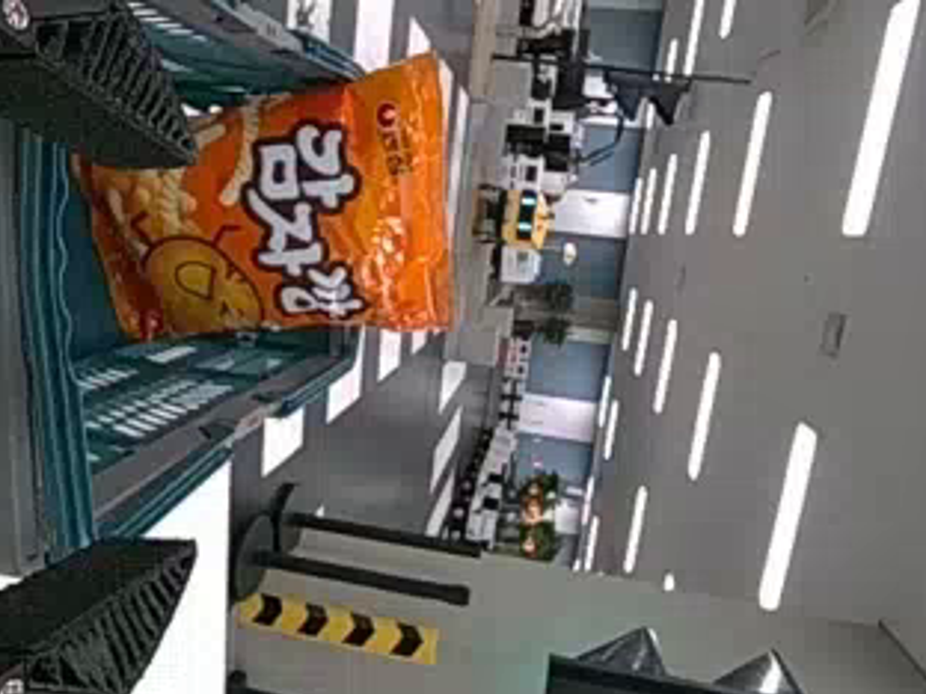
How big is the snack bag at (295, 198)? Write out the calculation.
Physical size ~ 21.1 cm
Edge pixels: (94, 207), (444, 192)
Apparent size = sqrt((444 - 94)**2 + (207 - 192)**2) = 350 px
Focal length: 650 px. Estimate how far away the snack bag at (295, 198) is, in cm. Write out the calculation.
Depth = focal length * physical size / apparent size = 650 * 21.1 / 350 = 39.2 cm
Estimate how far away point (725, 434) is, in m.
5.470
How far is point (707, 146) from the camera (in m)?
7.684
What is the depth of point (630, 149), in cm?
1197.7
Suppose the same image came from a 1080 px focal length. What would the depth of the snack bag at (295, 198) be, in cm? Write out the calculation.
Depth = focal length * physical size / apparent size = 1080 * 21.1 / 350 = 65.1 cm
